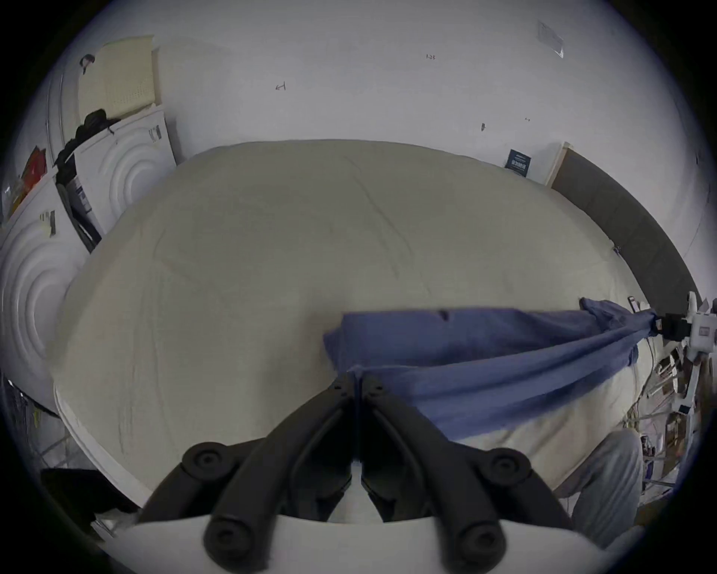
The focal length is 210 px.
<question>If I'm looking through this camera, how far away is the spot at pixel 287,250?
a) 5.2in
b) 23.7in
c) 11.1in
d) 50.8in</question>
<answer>c) 11.1in</answer>
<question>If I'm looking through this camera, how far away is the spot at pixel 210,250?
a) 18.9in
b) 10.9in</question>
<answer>b) 10.9in</answer>
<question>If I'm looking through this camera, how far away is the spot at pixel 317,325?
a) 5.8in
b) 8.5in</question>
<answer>b) 8.5in</answer>
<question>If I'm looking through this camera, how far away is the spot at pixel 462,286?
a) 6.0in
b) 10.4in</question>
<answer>b) 10.4in</answer>
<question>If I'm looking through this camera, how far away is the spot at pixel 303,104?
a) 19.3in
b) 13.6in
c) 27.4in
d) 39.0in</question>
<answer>c) 27.4in</answer>
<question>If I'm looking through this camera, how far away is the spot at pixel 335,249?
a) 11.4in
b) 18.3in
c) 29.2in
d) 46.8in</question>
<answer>a) 11.4in</answer>
